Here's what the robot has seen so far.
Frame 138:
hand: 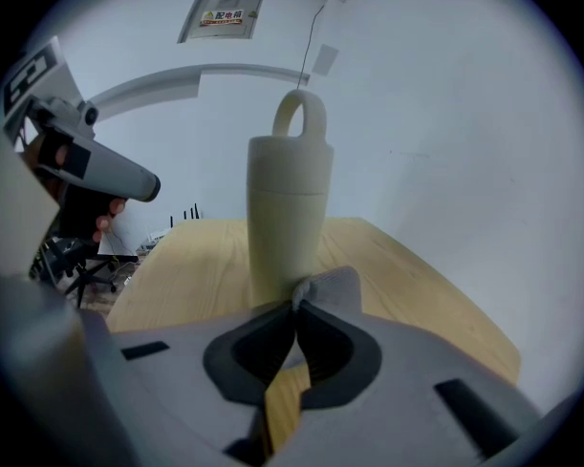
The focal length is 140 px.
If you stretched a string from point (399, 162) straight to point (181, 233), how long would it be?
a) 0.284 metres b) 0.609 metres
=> b) 0.609 metres
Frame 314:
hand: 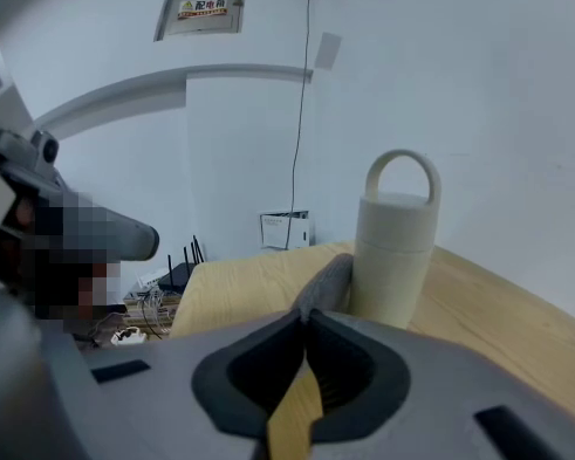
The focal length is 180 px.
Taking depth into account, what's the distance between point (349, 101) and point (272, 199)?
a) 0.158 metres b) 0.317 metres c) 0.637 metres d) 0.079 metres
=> c) 0.637 metres
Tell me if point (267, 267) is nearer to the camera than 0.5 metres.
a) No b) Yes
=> b) Yes
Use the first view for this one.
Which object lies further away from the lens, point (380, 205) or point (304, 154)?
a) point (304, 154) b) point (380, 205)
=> b) point (380, 205)
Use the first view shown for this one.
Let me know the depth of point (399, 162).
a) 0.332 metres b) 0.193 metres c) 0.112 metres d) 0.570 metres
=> a) 0.332 metres
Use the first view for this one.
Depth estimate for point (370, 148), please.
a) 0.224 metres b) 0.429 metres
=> b) 0.429 metres
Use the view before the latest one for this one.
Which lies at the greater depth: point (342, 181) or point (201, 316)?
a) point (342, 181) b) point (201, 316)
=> a) point (342, 181)
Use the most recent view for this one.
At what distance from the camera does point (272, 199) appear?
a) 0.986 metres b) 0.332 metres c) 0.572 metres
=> a) 0.986 metres
